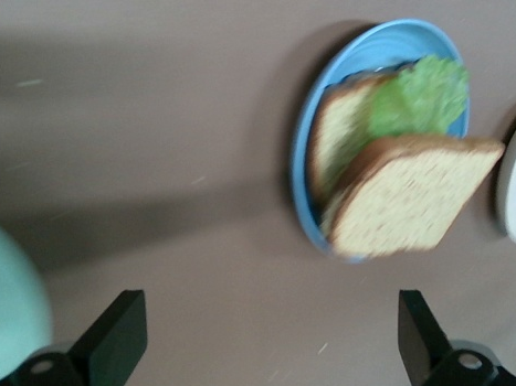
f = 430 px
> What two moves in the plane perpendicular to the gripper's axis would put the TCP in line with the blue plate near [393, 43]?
right: 84 mm; up: 121 mm
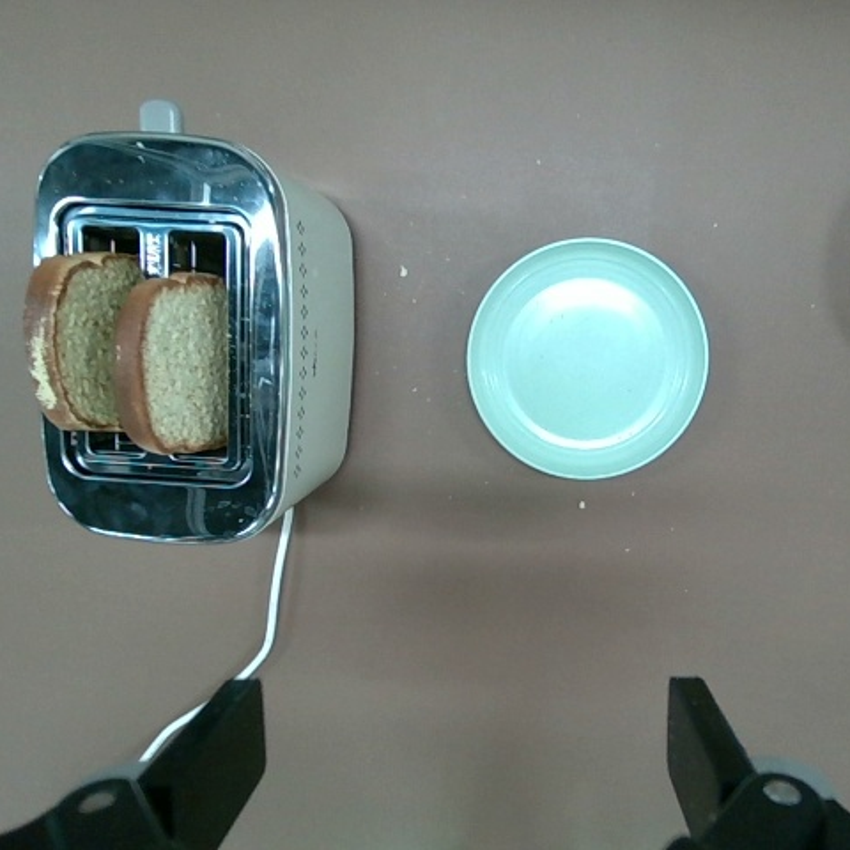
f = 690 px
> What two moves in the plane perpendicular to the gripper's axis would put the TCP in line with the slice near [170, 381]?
left: 185 mm; up: 71 mm
